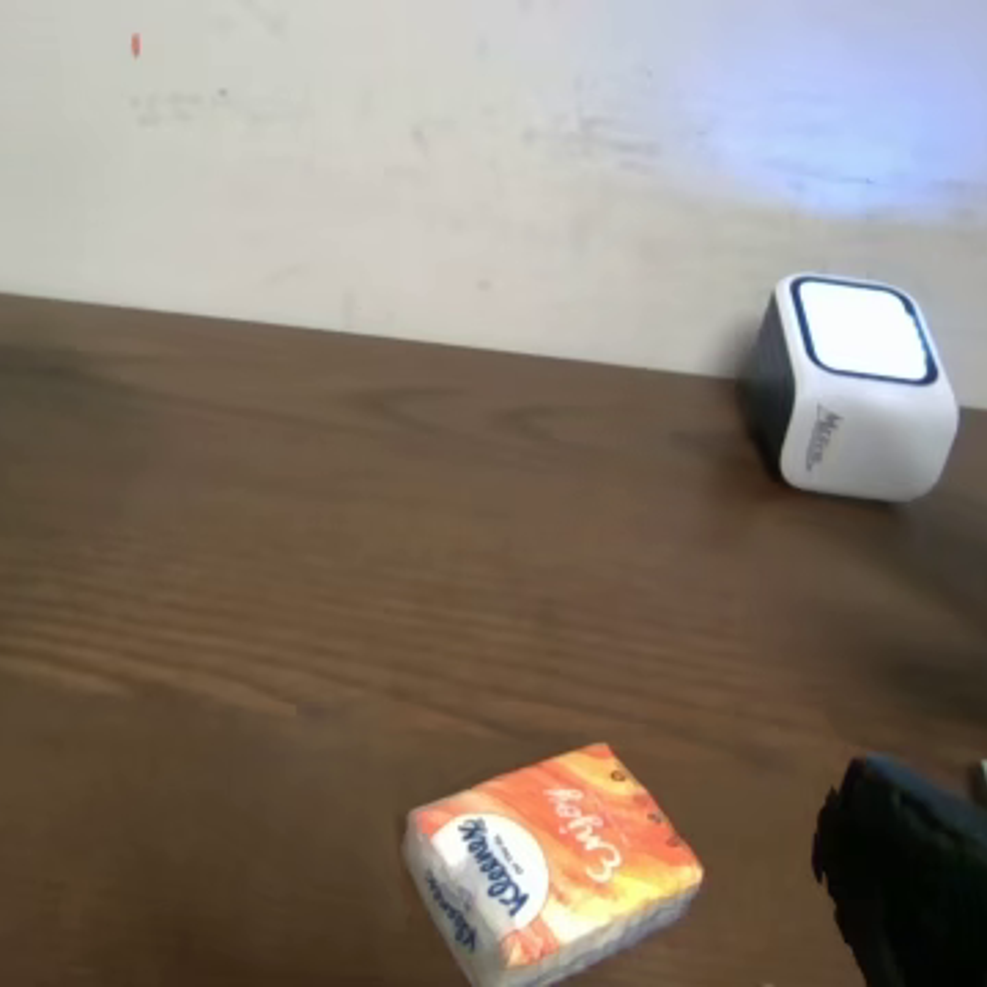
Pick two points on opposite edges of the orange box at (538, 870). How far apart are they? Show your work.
Physical size ≈ 7.4 cm
Edges: (433, 923), (661, 809)
Size in pixels = √((661 - 433)² + (923 - 809)²) = 255 px
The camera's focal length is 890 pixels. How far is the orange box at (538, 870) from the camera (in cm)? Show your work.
Depth = focal length × physical size / size in pixels = 890 × 7.4 / 255 = 25.8 cm
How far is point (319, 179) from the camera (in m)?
0.561
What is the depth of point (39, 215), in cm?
58.6
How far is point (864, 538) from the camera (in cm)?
45.6
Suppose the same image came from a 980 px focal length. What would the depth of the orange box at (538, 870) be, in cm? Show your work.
Depth = focal length × physical size / size in pixels = 980 × 7.4 / 255 = 28.4 cm
